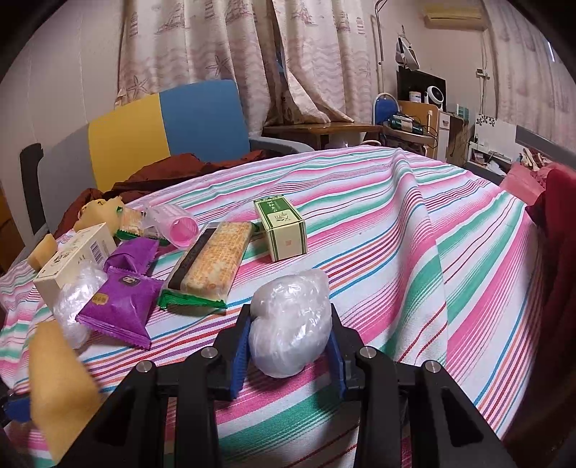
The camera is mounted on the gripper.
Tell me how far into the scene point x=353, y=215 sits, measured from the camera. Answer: 231 mm
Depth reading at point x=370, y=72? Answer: 1180 mm
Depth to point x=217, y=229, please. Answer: 192 mm
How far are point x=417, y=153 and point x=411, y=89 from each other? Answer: 781 mm
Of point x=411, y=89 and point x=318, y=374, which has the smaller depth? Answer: Point x=318, y=374
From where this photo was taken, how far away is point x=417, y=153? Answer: 1520 mm
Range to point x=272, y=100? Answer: 1067 mm
